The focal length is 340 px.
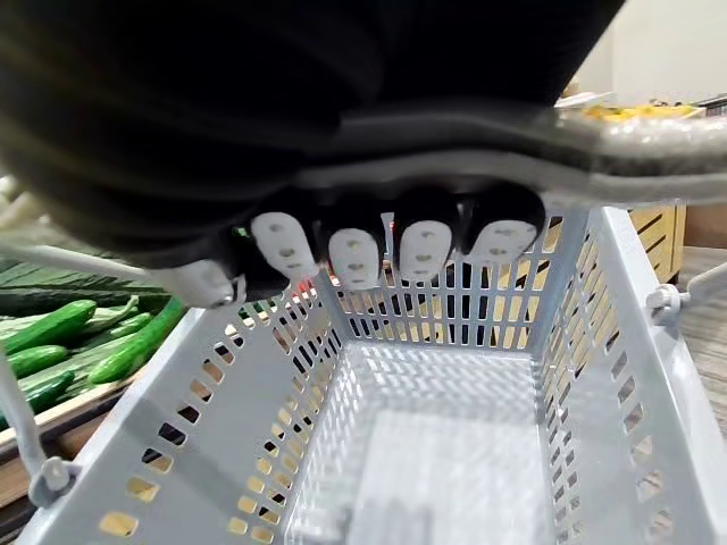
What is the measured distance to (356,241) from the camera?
8.2 centimetres

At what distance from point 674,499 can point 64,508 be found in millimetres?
201

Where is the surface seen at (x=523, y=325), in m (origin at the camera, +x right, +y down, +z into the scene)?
(0.165, 0.039, 0.340)

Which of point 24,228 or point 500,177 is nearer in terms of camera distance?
point 500,177

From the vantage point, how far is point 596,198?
69mm

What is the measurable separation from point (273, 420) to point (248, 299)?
20.6 centimetres

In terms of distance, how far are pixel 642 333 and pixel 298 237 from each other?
13.1 cm

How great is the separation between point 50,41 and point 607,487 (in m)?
0.203

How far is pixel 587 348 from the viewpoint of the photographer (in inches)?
8.03

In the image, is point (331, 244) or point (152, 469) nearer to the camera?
point (331, 244)

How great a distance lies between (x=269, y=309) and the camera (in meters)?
0.280

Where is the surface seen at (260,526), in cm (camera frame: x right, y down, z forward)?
(-7.2, 18.4, 26.4)

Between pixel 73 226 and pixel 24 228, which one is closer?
pixel 73 226

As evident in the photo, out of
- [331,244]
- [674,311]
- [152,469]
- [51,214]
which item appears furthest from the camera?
[152,469]

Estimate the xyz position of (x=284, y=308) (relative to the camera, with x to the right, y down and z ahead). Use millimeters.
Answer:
(-60, 19, 295)

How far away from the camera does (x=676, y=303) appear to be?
123 millimetres

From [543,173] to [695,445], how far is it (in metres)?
0.086

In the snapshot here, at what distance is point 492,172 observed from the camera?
6.9 centimetres

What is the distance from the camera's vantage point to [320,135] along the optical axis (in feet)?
0.200

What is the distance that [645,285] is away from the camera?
5.57 inches

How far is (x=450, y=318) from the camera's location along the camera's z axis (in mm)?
365

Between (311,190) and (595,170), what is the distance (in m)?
0.054

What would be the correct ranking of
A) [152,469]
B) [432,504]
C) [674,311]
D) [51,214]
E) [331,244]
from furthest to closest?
[432,504] → [152,469] → [674,311] → [331,244] → [51,214]
